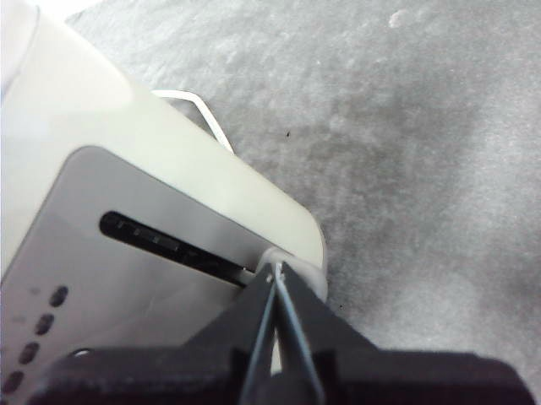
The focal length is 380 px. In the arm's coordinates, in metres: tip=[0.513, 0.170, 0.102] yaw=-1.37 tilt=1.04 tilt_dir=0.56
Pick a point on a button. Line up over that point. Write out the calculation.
Button: at (44, 324)
Spot straight below the gripper: (372, 347)
Offset right in the image ~ -0.041 m
Offset up in the image ~ -0.015 m, after correcting for the viewing angle (in raw pixels, the point is above the landing spot)
Image right, in the arm's axes = (cos(yaw), sin(yaw)) = (cos(-1.37), sin(-1.37)) = (0.199, -0.980)
Image up, in the arm's axes = (-sin(yaw), cos(yaw)) = (0.980, 0.199)
Move = offset right * image right + offset up * image up = -0.041 * (0.199, -0.980) + (-0.015) * (0.980, 0.199) = (-0.023, 0.037) m
Goal = tip + move = (0.513, 0.170) + (-0.023, 0.037) = (0.490, 0.207) m
Length of the move = sqrt((-0.023)**2 + 0.037**2) = 0.044 m
Lined up to begin with (within 0.02 m)? 0.044 >= 0.02, so no
